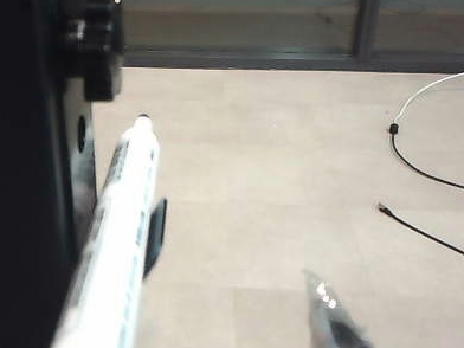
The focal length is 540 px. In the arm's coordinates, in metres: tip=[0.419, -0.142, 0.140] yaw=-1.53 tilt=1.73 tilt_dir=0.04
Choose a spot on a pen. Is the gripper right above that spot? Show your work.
Pen: pixel (111, 261)
Going straight down, the gripper lands at: (110, 344)
Offset right in the picture: about -0.002 m
Offset up in the picture: about 0.023 m
Picture right, in the arm's axes = (cos(yaw), sin(yaw)) = (cos(-1.53), sin(-1.53)) = (0.041, -0.999)
Picture up, in the arm's axes = (-sin(yaw), cos(yaw)) = (0.999, 0.041)
Move = offset right * picture right + offset up * picture up = -0.002 * (0.041, -0.999) + 0.023 * (0.999, 0.041) = (0.023, 0.003) m
New position = tip + move = (0.419, -0.142) + (0.023, 0.003) = (0.442, -0.139) m
Distance to move = sqrt(0.023^2 + 0.003^2) = 0.023 m
Lined up (within 0.02 m)? 0.023 >= 0.02, so no
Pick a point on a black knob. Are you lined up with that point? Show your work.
Black knob: pixel (91, 43)
Going straight down, the gripper lands at: (110, 344)
Offset right in the picture: about -0.005 m
Offset up in the picture: about 0.029 m
Picture right, in the arm's axes = (cos(yaw), sin(yaw)) = (cos(-1.53), sin(-1.53)) = (0.041, -0.999)
Picture up, in the arm's axes = (-sin(yaw), cos(yaw)) = (0.999, 0.041)
Move = offset right * picture right + offset up * picture up = -0.005 * (0.041, -0.999) + 0.029 * (0.999, 0.041) = (0.029, 0.006) m
New position = tip + move = (0.419, -0.142) + (0.029, 0.006) = (0.448, -0.136) m
Distance to move = sqrt(0.029^2 + 0.006^2) = 0.030 m
Lined up (within 0.02 m)? 0.030 >= 0.02, so no
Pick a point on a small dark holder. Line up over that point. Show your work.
Small dark holder: pixel (153, 233)
Going straight down, the gripper lands at: (110, 344)
Offset right in the picture: about 0.007 m
Offset up in the picture: about 0.040 m
Picture right, in the arm's axes = (cos(yaw), sin(yaw)) = (cos(-1.53), sin(-1.53)) = (0.041, -0.999)
Picture up, in the arm's axes = (-sin(yaw), cos(yaw)) = (0.999, 0.041)
Move = offset right * picture right + offset up * picture up = 0.007 * (0.041, -0.999) + 0.040 * (0.999, 0.041) = (0.040, -0.005) m
New position = tip + move = (0.419, -0.142) + (0.040, -0.005) = (0.459, -0.147) m
Distance to move = sqrt(0.040^2 + (-0.005)^2) = 0.040 m
Lined up before the move (within 0.02 m)? 0.040 >= 0.02, so no
